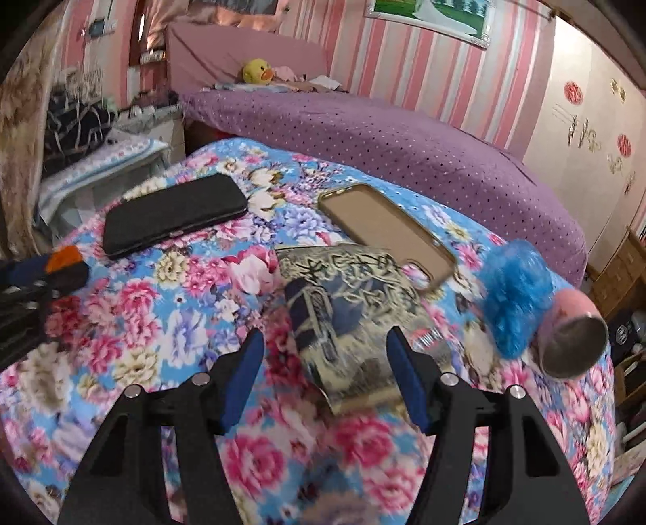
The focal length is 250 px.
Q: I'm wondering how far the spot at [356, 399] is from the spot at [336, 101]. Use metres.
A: 1.493m.
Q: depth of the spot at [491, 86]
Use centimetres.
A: 156.2cm.
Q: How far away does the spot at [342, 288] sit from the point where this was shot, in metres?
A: 0.157m.
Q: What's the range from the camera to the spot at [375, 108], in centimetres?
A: 117.8cm.
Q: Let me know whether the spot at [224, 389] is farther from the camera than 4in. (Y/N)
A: N.
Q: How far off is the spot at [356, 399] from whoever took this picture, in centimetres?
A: 11.4cm.
